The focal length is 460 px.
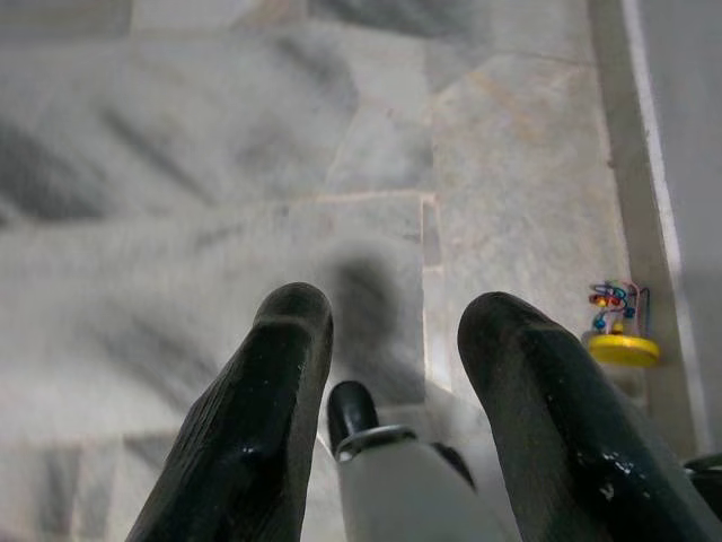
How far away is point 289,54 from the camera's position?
76.1 centimetres

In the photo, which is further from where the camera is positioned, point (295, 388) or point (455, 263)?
point (455, 263)

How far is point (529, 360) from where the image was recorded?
2.83 inches

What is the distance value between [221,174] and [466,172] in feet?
1.252

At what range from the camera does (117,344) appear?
0.652 metres

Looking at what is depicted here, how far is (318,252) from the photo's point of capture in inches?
26.99

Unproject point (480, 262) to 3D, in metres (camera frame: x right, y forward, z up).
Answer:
(0.168, 0.692, 0.007)

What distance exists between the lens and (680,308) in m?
0.609

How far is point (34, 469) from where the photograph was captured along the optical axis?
61.7cm

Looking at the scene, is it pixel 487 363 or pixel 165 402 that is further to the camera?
pixel 165 402

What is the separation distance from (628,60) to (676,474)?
81.0cm

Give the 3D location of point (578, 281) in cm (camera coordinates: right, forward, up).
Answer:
(31.6, 69.0, -2.2)

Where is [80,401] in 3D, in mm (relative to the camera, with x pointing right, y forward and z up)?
(-402, 635, -188)

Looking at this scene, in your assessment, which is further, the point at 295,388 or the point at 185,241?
the point at 185,241

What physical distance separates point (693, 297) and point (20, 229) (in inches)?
37.49

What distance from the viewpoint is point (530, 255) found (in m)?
0.697

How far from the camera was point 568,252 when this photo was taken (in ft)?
2.296

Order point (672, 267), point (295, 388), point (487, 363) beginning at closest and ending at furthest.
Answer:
point (295, 388) → point (487, 363) → point (672, 267)

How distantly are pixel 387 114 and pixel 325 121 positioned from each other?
0.100 m

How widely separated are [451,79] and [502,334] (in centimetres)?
75.8

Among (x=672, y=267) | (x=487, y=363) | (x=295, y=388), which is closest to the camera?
(x=295, y=388)

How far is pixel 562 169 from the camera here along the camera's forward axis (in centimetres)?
72.9

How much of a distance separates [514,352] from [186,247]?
0.674 m
